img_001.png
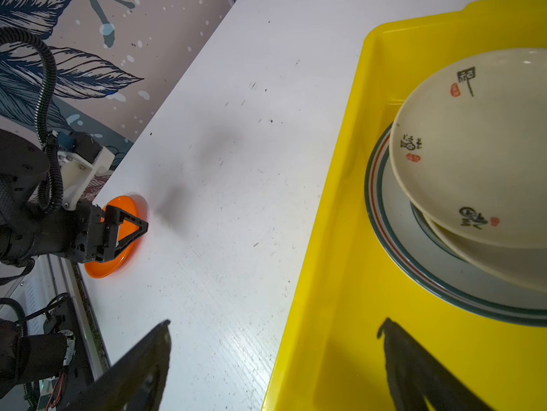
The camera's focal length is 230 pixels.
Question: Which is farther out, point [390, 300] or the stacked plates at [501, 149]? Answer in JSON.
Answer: {"estimate": "point [390, 300]"}

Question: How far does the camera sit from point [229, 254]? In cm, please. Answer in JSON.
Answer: {"estimate_cm": 33.7}

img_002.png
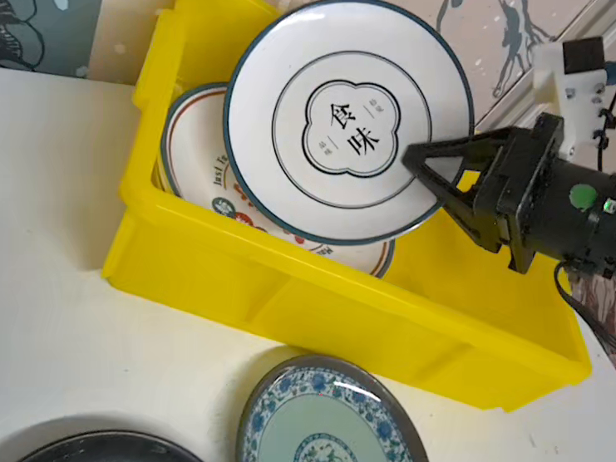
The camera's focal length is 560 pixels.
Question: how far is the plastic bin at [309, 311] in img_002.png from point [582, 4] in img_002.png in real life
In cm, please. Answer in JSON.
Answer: {"estimate_cm": 56.0}

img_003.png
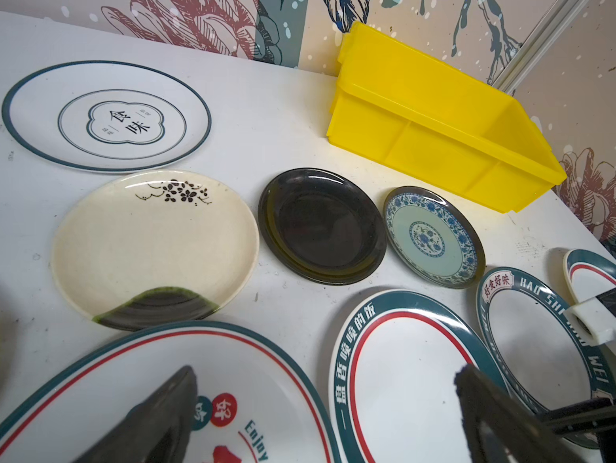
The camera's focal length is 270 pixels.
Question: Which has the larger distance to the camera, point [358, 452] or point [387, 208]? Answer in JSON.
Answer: {"estimate": "point [387, 208]"}

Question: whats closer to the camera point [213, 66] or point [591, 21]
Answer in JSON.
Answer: {"estimate": "point [213, 66]"}

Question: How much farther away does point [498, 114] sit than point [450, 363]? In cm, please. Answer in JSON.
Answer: {"estimate_cm": 26.2}

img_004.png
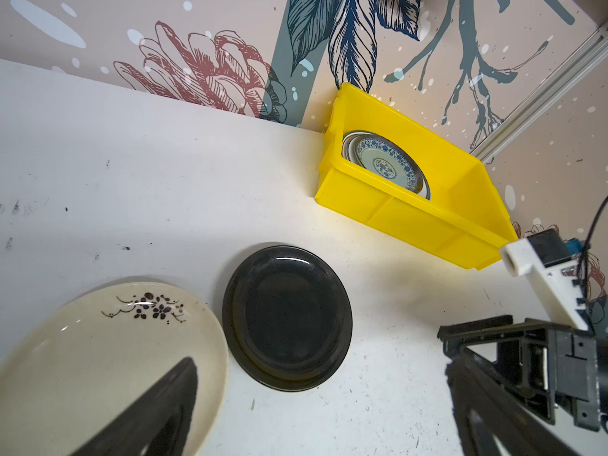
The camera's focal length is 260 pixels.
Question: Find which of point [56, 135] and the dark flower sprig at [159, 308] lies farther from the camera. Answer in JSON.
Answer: {"estimate": "point [56, 135]"}

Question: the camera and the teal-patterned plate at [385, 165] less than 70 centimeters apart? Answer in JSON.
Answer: {"estimate": true}

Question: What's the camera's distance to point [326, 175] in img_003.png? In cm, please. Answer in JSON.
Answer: {"estimate_cm": 34.2}

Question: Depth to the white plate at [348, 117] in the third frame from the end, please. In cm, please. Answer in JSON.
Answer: {"estimate_cm": 42.0}

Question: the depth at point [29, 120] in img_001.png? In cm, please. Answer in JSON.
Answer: {"estimate_cm": 47.5}

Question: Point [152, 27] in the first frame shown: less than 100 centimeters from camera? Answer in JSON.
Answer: {"estimate": true}

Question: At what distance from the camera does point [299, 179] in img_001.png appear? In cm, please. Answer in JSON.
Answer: {"estimate_cm": 32.4}

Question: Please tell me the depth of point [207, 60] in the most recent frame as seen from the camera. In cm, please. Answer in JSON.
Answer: {"estimate_cm": 41.2}

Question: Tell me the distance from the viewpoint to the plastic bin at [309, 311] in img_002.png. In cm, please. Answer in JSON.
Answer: {"estimate_cm": 36.7}

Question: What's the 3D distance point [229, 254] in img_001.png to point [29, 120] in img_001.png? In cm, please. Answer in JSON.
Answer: {"estimate_cm": 50.8}

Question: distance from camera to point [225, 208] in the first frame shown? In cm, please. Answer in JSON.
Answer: {"estimate_cm": 36.7}

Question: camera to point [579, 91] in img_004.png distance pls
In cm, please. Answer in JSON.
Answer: {"estimate_cm": 53.8}

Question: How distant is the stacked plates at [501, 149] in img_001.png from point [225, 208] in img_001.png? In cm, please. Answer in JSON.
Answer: {"estimate_cm": 32.1}

